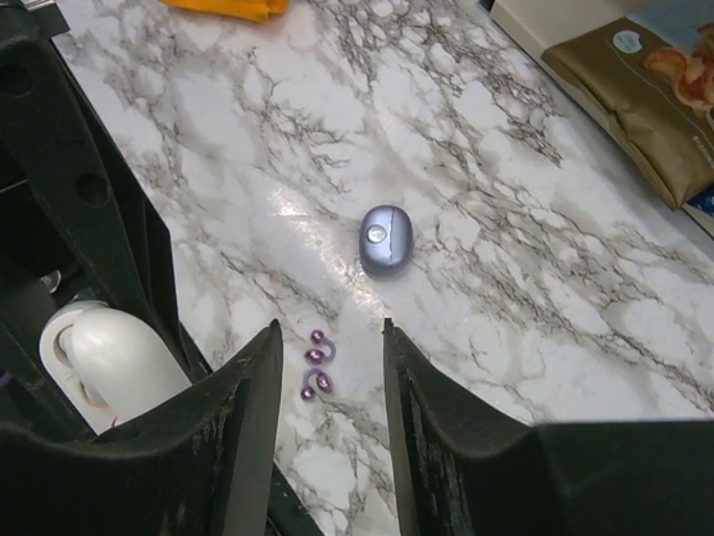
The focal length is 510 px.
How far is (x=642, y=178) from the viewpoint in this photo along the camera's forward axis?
0.48 metres

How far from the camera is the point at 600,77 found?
464mm

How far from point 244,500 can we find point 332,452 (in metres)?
0.34

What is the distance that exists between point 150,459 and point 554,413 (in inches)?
16.89

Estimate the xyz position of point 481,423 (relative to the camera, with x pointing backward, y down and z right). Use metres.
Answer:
(-0.078, 0.024, 0.019)

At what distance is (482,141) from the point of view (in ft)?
1.64

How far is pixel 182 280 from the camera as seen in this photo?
0.47m

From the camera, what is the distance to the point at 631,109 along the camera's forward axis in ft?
1.46

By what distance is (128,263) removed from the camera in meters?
0.15

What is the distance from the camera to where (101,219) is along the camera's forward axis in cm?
14.4

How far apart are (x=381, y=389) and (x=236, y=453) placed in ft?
1.17

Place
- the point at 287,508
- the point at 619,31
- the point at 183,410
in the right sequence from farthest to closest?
the point at 619,31 > the point at 287,508 > the point at 183,410

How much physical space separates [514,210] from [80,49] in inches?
19.42

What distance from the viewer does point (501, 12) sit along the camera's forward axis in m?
0.52

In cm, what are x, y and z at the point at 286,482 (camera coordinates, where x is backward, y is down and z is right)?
(-41.7, 17.9, -5.9)

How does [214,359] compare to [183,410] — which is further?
[214,359]

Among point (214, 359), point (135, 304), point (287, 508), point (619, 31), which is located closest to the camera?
point (135, 304)

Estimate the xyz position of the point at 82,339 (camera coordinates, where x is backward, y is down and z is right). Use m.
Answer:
(-0.135, 0.019, -0.075)

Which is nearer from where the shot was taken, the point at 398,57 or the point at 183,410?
the point at 183,410

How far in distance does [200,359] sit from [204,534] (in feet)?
1.30

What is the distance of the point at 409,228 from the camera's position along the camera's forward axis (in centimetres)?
45.1

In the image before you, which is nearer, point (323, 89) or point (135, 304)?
point (135, 304)

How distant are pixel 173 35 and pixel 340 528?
0.52 m
